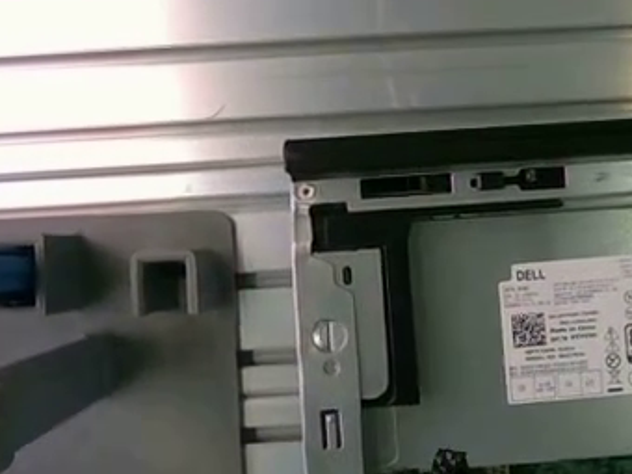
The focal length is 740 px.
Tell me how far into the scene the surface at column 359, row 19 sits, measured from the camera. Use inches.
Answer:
15.0 inches
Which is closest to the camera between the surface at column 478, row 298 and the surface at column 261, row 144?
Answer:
The surface at column 478, row 298
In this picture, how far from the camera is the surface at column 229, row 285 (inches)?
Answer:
15.0 inches
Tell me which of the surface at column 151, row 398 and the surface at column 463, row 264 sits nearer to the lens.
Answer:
The surface at column 463, row 264
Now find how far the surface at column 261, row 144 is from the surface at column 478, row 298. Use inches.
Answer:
7.6 inches
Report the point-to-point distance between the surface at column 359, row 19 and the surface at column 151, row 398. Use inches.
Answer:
8.7 inches
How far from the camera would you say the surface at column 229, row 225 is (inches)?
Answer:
15.0 inches
